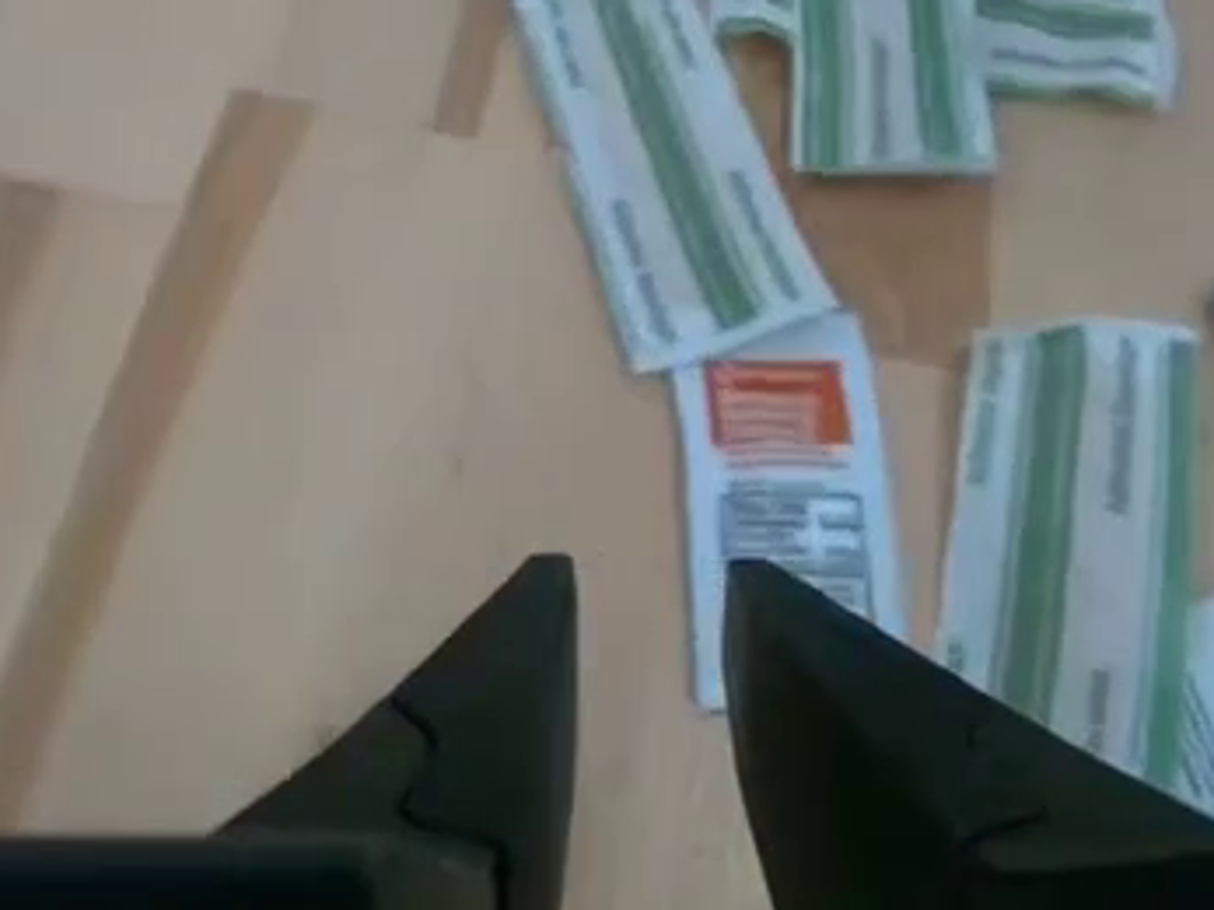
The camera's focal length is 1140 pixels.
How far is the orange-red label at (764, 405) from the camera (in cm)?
18.3
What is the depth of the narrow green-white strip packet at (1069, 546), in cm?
17.0
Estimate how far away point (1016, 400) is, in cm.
17.9
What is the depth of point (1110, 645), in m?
0.163
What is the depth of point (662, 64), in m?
0.206
